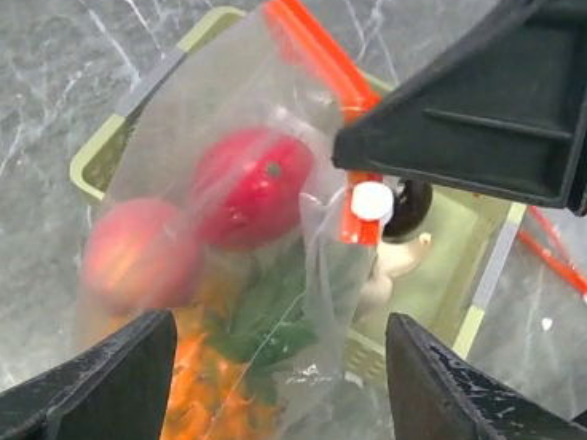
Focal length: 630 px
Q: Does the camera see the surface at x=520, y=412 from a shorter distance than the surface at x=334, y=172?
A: yes
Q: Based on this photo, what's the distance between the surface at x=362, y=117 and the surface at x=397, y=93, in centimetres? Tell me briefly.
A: It's about 1.4 centimetres.
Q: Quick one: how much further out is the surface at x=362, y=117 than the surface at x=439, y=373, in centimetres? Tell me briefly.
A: 11.4 centimetres, approximately.
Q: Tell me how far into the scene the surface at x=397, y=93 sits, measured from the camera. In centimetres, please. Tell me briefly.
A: The camera is 21.5 centimetres from the surface at x=397, y=93.
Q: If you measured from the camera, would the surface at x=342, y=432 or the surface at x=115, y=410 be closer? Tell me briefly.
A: The surface at x=115, y=410 is in front.
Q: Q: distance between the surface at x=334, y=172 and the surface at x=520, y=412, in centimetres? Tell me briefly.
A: 16.5 centimetres
